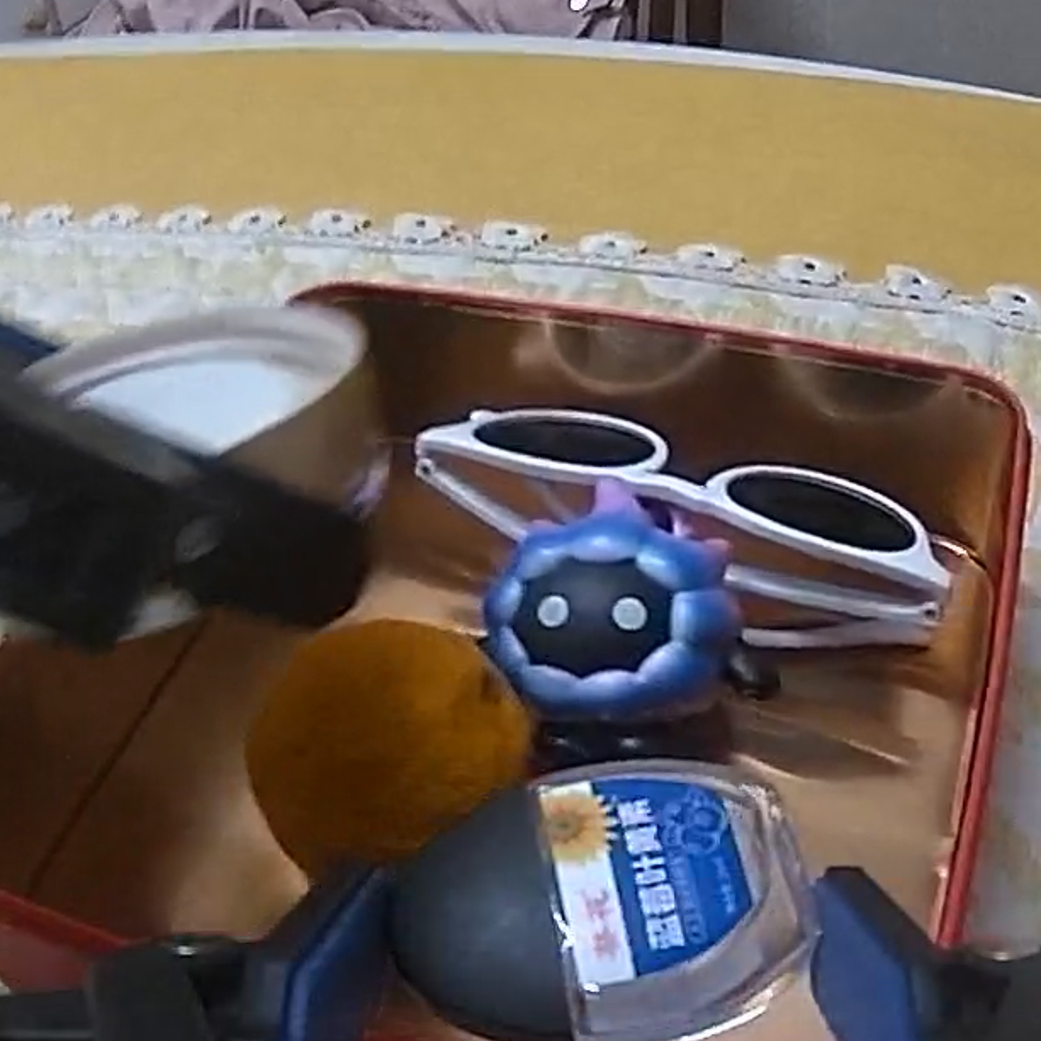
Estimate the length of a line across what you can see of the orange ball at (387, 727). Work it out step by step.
True span ≈ 4.9 cm
Opposite edges: (261, 812), (486, 662)
Span in the image = √((486 − 261)² + (812 − 662)²) = 270 px
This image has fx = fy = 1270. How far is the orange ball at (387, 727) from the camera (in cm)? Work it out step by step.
Depth = focal length × true span / span in the image = 1270 × 4.9 / 270 = 23.0 cm
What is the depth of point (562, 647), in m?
0.243
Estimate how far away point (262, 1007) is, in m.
0.097
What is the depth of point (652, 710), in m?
0.245
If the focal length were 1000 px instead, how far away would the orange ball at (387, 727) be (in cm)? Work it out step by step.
Depth = focal length × true span / span in the image = 1000 × 4.9 / 270 = 18.1 cm
